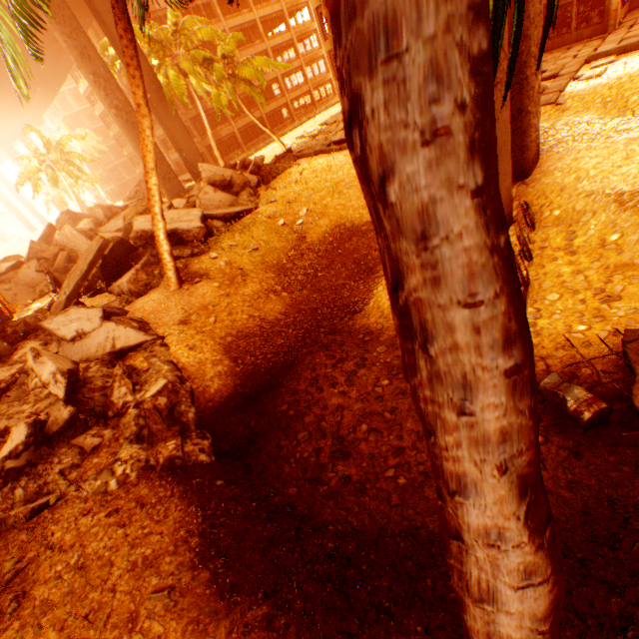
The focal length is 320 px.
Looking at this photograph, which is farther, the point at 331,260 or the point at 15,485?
the point at 331,260

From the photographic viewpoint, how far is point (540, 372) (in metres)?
6.98

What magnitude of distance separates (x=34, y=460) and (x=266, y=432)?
478 cm

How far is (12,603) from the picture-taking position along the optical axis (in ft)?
15.5

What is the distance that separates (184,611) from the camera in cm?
442

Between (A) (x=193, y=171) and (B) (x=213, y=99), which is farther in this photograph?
(A) (x=193, y=171)

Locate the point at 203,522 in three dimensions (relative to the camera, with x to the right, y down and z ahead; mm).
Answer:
(-2044, 3570, 5613)

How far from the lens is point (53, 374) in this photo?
7.51 meters

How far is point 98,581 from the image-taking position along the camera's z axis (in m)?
4.87

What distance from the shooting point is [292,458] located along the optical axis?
720cm

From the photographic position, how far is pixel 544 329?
25.8 feet

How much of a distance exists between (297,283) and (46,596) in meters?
9.76

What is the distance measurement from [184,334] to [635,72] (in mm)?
20546

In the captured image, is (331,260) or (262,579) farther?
(331,260)

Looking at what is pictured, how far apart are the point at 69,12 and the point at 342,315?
2594 cm

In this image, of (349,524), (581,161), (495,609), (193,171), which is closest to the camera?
(495,609)

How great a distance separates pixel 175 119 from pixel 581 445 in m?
30.4

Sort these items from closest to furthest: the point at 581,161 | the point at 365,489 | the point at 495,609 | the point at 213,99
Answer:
1. the point at 495,609
2. the point at 365,489
3. the point at 581,161
4. the point at 213,99

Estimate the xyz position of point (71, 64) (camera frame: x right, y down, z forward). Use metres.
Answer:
(-28.78, -29.59, 37.06)

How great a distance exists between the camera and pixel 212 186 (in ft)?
55.3

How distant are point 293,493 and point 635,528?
5286mm

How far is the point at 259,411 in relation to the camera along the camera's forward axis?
336 inches

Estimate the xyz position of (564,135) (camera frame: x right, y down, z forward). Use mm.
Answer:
(9512, -7148, 12398)
